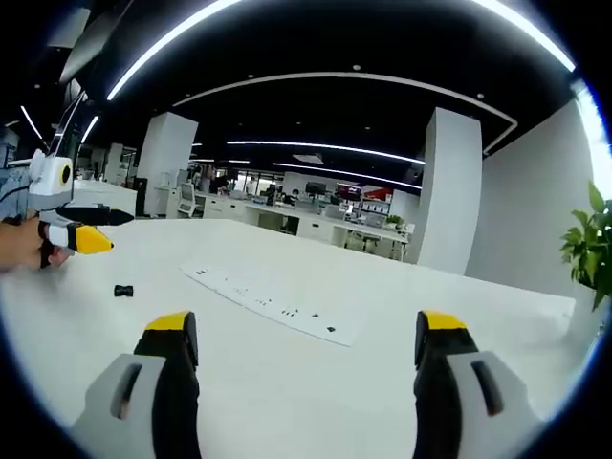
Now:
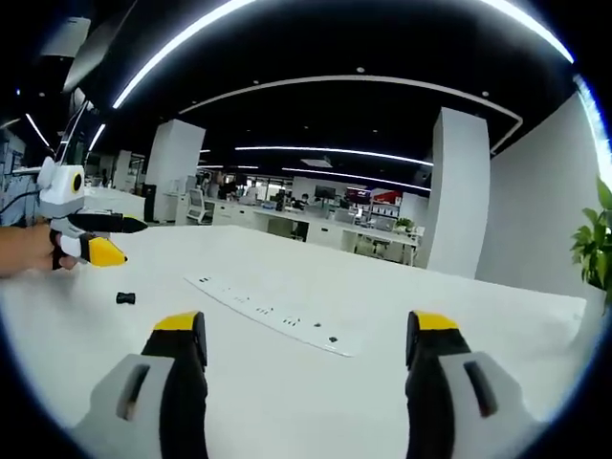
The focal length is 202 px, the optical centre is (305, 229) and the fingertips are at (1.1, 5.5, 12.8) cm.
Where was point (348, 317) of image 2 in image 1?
[344, 309]
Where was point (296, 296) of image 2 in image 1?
[292, 288]
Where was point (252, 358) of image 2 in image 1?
[253, 348]
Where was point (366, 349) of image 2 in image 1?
[363, 338]
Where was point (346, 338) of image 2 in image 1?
[344, 328]
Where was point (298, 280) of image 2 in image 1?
[293, 273]
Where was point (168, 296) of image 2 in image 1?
[165, 289]
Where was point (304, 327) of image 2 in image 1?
[302, 317]
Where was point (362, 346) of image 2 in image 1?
[359, 335]
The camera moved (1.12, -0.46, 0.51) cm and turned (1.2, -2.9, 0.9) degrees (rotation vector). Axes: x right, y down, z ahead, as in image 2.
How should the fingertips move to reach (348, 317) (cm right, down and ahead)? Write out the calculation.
Same point in image 1: (344, 309)
Lens distortion: small
Corrected for the turn = (344, 309) rotated by (-1.2, 2.9, -0.9) degrees = (356, 314)
Parallax in x = 356 - 348 = 8 px, too small to triangulate
Estimated depth ≈ 26.9 cm
Right of the camera ≈ 6.3 cm
Down from the camera ≈ 12.9 cm
Offset = (right, down, depth) - fingertips = (6.3, 12.9, 26.9) - (1.1, 5.5, 12.8) = (5.2, 7.4, 14.1) cm
Would the fingertips close on that exact spot? no
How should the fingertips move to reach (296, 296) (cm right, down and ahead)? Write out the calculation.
Same point in image 1: (292, 288)
Lens distortion: small
Corrected for the turn = (292, 288) rotated by (-1.2, 2.9, -0.9) degrees = (303, 293)
Parallax in x = 303 - 296 = 7 px, too small to triangulate
Estimated depth ≈ 31.7 cm
Right of the camera ≈ -1.3 cm
Down from the camera ≈ 11.1 cm
Offset = (right, down, depth) - fingertips = (-1.3, 11.1, 31.7) - (1.1, 5.5, 12.8) = (-2.4, 5.6, 18.9) cm
Would the fingertips close on that exact spot? no
